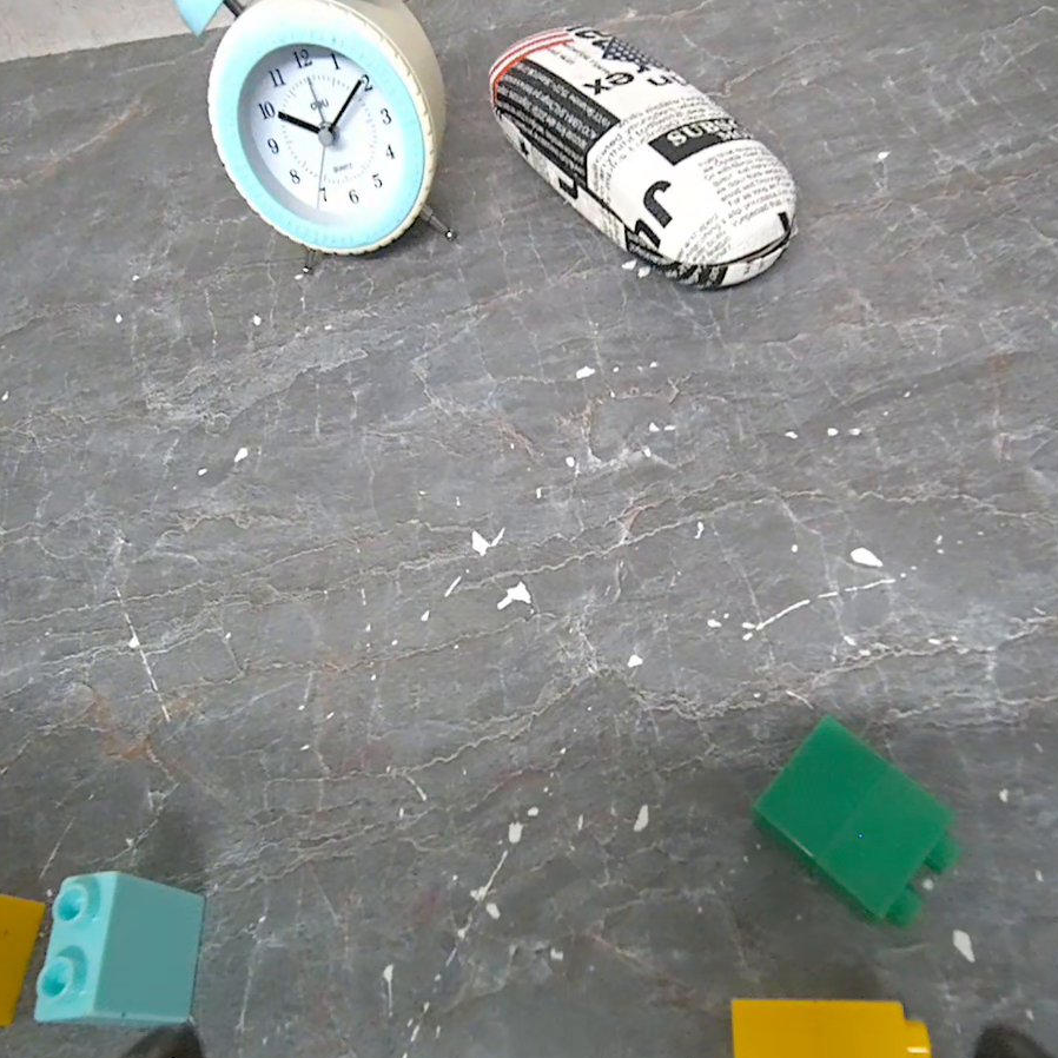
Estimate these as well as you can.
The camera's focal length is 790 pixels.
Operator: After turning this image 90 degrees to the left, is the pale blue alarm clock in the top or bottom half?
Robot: bottom
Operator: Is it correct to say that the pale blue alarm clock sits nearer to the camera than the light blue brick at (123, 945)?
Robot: no
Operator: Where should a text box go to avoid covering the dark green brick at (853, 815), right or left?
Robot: left
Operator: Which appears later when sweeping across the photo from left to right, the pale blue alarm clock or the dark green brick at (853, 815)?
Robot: the dark green brick
